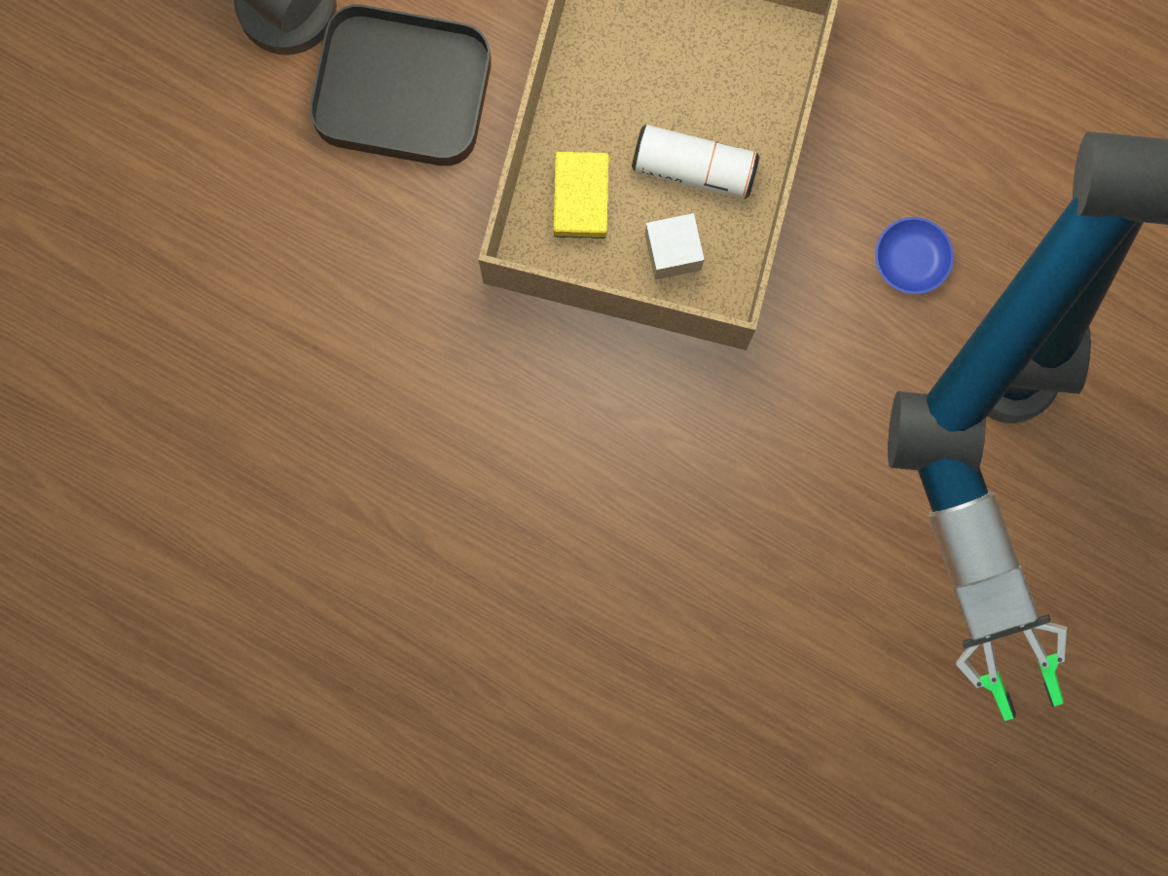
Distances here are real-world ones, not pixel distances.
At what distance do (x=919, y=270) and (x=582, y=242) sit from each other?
37.4cm

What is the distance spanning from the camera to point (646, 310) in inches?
87.05

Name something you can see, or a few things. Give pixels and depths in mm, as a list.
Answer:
- can (695, 162): 2261 mm
- tray (400, 85): 2325 mm

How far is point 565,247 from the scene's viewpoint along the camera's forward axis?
2.30 metres

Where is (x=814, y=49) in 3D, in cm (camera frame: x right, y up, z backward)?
(25.9, 43.7, -233.2)

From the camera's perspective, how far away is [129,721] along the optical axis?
223.2 centimetres

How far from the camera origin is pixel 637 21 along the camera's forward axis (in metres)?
2.34

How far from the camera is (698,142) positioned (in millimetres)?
2268

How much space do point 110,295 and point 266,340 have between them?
18.0 cm

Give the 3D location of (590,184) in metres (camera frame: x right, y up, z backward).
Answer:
(0.007, 0.279, -2.279)

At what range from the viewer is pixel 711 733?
2.23 meters

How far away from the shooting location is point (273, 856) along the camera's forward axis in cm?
221.3

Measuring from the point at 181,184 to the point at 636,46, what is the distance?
0.53 meters

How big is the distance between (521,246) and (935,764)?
0.72 meters

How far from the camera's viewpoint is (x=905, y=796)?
7.294 ft
